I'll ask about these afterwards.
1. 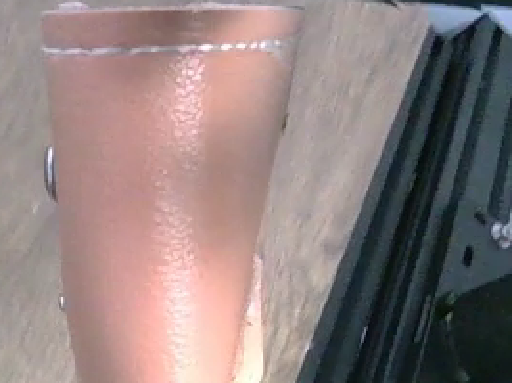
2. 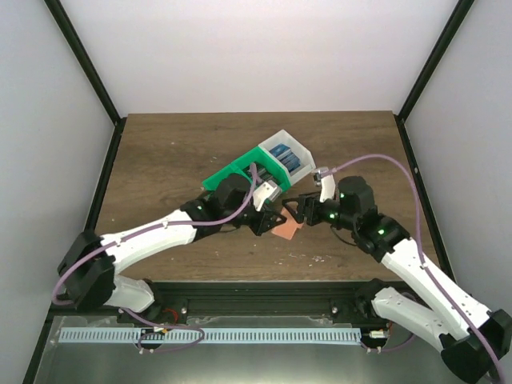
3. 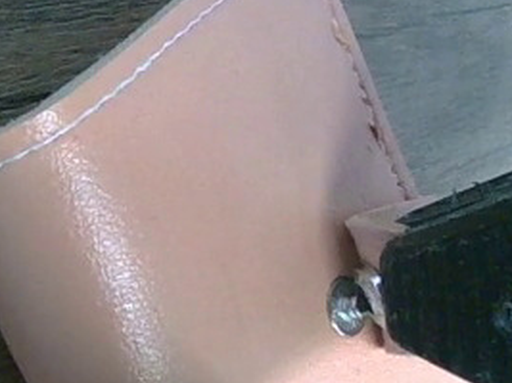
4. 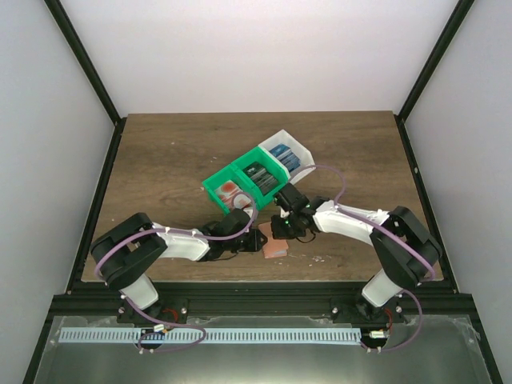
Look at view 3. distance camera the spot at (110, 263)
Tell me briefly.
8.1 cm, roughly.

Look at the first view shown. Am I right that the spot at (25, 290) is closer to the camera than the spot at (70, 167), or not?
No.

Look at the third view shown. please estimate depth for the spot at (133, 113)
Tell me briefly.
Estimated at 8.5 cm.

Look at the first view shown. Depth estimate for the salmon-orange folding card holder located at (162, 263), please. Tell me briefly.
I'd estimate 6.7 cm.

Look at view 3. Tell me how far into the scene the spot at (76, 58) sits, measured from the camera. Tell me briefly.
Close to 10.0 cm.

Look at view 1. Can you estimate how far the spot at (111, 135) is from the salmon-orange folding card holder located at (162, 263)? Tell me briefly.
About 1.2 cm.

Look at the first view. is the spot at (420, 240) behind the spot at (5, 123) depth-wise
Yes.

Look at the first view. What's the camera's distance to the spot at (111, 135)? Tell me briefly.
Estimated at 6.5 cm.

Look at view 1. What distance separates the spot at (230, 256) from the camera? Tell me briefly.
Depth: 7.1 cm.

